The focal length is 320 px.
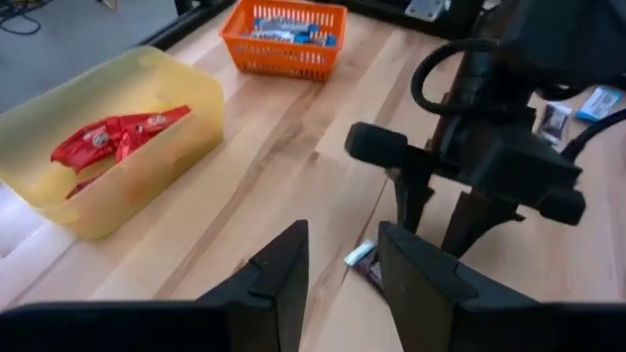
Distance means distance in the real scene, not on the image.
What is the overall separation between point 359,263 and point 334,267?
22mm

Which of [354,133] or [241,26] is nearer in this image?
[354,133]

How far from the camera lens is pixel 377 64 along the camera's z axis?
467 mm

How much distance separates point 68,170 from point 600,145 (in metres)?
0.603

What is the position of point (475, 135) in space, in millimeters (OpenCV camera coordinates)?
(112, -28, 218)

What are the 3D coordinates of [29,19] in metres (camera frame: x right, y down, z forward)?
(-1.856, -1.024, 2.109)

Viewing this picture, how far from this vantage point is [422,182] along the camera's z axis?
24.6 centimetres

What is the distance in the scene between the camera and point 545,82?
0.177 metres

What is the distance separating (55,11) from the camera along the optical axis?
2.180 meters

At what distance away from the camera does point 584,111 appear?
0.412 metres

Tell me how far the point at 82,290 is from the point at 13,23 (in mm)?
2723

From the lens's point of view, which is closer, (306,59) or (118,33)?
(306,59)

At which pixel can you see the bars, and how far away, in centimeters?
(365, 259), 27.9 centimeters

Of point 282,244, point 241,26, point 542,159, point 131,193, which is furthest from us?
point 241,26

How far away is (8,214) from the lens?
0.960 ft

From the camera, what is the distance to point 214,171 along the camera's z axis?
1.099 ft

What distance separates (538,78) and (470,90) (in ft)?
0.182

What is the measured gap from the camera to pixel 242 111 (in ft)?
1.290
